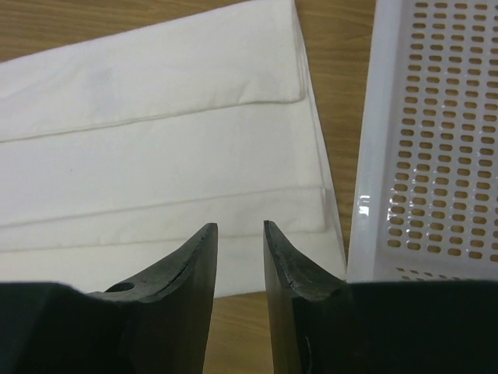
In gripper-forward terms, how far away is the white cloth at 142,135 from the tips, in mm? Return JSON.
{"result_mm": 150}
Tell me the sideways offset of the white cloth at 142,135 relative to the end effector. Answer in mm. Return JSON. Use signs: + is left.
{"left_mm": 99}
